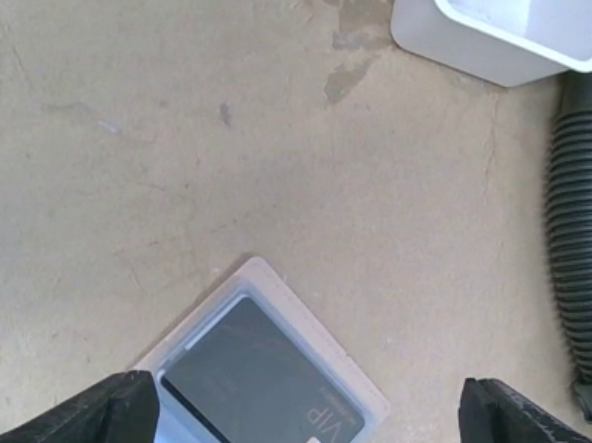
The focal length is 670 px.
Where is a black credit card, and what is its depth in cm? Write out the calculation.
Pixel: (247, 383)
Endpoints: (223, 441), (306, 358)
Size in the image = sqrt((306 - 223)^2 + (441 - 358)^2) = 117 px
Real size ≈ 5.5 cm
Distance from the camera = focal length * real size / size in the image = 670 * 5.5 / 117 = 31.5 cm
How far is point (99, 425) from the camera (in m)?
0.11
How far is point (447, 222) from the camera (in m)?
0.36
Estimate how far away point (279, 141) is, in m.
0.33
